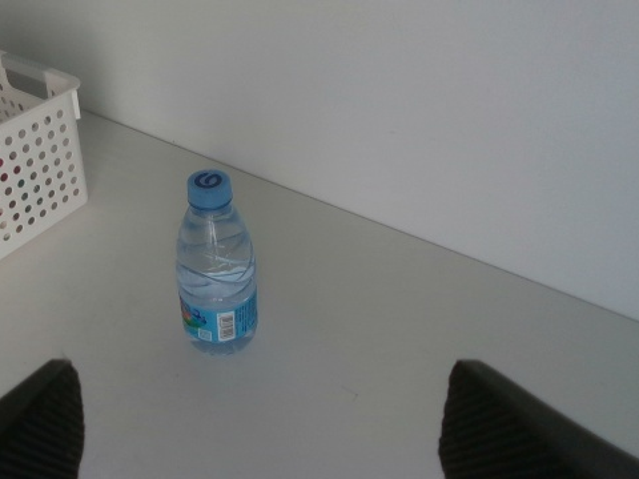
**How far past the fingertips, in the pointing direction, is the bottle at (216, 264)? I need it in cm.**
Approx. 30.9 cm.

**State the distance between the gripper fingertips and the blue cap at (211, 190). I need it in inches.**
The gap is 12.0 in.

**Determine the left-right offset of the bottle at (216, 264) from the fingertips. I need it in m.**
Estimate: 0.020 m to the left.

